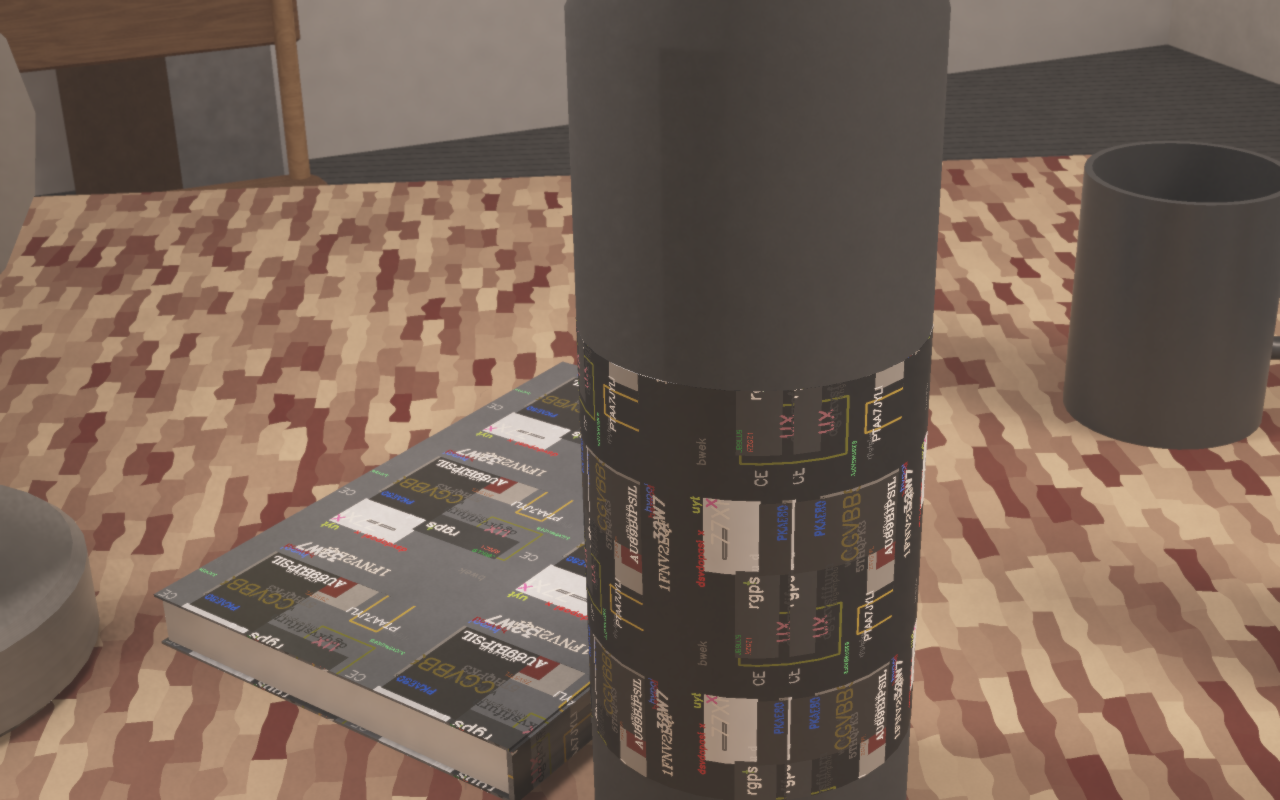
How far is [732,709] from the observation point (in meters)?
0.433

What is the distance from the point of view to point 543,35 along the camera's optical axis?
13.215 ft

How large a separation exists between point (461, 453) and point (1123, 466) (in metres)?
0.258

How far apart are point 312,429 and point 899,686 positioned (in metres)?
0.350

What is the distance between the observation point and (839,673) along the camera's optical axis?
43.4 centimetres

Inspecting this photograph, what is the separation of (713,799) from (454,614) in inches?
5.74

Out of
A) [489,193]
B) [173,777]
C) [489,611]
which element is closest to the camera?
[173,777]

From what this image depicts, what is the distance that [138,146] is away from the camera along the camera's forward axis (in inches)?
137.13

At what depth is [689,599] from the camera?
423mm

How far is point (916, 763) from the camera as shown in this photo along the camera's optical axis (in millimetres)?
522

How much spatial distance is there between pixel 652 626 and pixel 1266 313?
362mm

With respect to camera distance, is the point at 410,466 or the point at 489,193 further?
the point at 489,193

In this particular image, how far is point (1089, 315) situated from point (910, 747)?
0.799 feet

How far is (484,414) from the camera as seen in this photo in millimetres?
698

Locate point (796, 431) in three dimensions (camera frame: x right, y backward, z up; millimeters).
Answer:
(36, -400, -7)

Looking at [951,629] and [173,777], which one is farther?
[951,629]

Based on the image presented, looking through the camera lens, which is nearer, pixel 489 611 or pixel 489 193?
pixel 489 611

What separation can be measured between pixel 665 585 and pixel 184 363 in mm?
432

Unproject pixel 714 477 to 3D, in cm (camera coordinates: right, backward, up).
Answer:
(1.7, -40.7, -1.8)

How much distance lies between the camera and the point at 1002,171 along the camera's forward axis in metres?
1.020

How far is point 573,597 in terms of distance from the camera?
57.3cm

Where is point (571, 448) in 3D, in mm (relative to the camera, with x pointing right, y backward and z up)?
(-26, -669, -18)

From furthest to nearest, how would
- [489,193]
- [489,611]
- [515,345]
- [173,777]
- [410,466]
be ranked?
1. [489,193]
2. [515,345]
3. [410,466]
4. [489,611]
5. [173,777]
